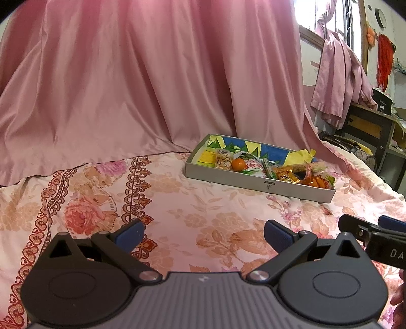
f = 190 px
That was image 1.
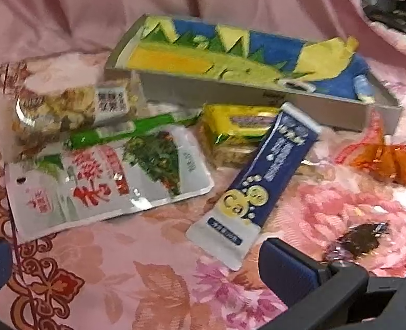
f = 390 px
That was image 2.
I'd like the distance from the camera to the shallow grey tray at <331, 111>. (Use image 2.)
41.3 cm

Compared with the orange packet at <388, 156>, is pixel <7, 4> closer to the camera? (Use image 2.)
No

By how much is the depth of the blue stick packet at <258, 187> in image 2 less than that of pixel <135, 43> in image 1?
7.9 cm

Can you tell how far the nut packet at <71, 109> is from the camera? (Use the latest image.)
31.6 cm

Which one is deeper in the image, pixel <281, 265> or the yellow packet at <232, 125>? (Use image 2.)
The yellow packet at <232, 125>

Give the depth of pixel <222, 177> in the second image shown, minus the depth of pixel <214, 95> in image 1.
-23.0 cm

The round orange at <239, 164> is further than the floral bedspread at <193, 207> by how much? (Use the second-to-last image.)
10.0 cm

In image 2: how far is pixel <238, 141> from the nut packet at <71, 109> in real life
14.9 cm

